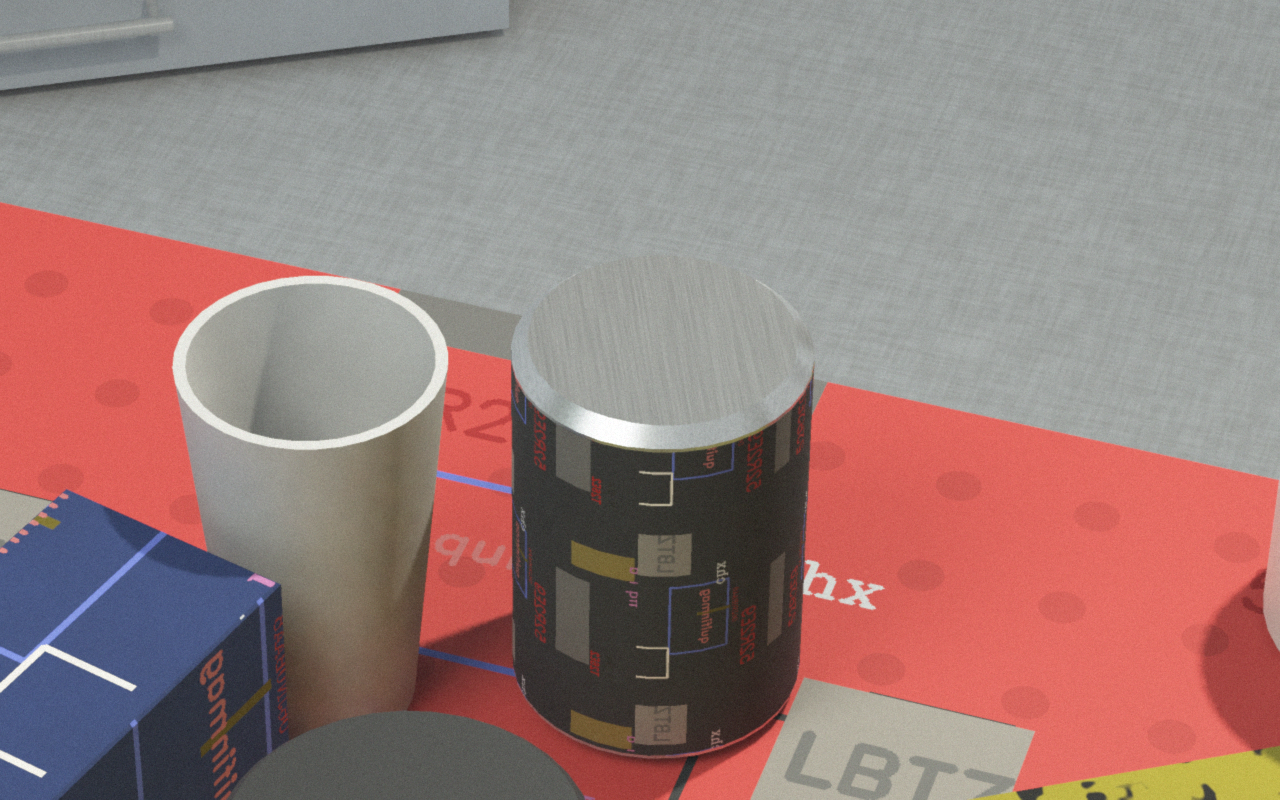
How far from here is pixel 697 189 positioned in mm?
2841

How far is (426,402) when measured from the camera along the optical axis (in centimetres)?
108.1

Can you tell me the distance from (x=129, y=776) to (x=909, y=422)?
28.9cm

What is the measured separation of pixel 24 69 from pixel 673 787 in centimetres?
182.2

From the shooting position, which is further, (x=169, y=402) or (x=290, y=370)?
(x=169, y=402)

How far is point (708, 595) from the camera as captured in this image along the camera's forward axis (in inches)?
43.46

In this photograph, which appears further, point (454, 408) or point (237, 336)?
point (454, 408)

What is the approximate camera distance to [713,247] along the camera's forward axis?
2.795 meters

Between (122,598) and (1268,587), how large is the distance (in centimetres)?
30.6

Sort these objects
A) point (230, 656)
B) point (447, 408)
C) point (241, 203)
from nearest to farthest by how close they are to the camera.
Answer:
point (230, 656) < point (447, 408) < point (241, 203)

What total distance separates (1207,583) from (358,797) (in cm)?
33.5

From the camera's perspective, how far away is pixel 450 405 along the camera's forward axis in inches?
49.17

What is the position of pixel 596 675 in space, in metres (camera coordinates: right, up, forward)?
(-0.011, -0.069, 1.123)

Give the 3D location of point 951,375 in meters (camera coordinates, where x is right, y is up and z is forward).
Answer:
(0.186, 0.015, 2.702)

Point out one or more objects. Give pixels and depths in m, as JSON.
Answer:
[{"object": "can", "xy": [659, 504], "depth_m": 1.082}]

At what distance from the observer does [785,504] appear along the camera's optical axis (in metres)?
1.104

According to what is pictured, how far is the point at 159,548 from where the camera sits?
1086 millimetres

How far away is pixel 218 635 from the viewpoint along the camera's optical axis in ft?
3.487
